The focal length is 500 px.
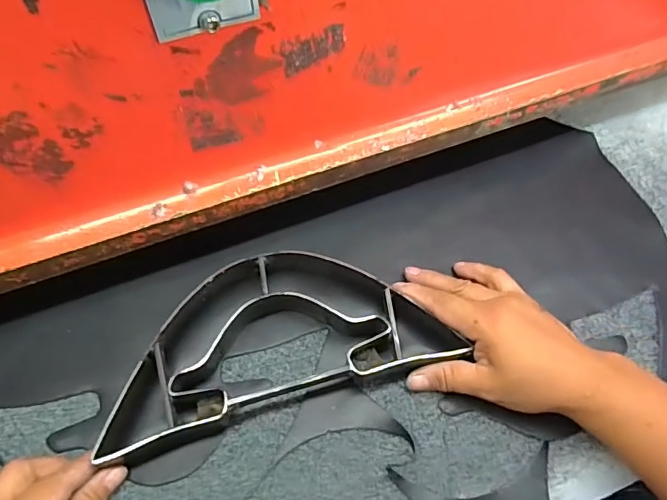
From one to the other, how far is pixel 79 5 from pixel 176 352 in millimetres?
238

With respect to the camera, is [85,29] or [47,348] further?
[47,348]

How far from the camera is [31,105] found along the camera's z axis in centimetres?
28.7

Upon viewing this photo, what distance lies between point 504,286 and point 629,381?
4.24 inches

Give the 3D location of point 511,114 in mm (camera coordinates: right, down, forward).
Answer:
(155, -118, 438)

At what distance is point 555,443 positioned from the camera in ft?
1.185

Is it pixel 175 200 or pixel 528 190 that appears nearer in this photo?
pixel 175 200

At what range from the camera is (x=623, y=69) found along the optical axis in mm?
464

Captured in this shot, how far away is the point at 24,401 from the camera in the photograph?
37.2 centimetres

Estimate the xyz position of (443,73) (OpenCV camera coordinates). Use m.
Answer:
(0.089, -0.142, 0.405)

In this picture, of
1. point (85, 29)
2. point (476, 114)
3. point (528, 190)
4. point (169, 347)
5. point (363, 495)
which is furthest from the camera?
point (528, 190)

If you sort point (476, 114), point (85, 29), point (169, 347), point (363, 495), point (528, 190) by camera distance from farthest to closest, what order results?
point (528, 190)
point (476, 114)
point (169, 347)
point (363, 495)
point (85, 29)

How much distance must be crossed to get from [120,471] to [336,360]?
168 mm

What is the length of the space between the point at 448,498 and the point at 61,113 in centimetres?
34.9

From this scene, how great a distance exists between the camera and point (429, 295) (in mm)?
374

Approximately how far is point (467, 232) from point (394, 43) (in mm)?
188

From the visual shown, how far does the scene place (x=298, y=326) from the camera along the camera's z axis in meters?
0.408

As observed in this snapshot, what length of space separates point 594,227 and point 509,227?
0.078m

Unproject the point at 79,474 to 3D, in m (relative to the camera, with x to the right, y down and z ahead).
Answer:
(-0.162, 0.143, 0.320)

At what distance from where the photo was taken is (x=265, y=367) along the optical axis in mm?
389

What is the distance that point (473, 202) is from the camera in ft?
1.602

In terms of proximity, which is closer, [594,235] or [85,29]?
[85,29]

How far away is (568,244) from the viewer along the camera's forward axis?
1.508ft
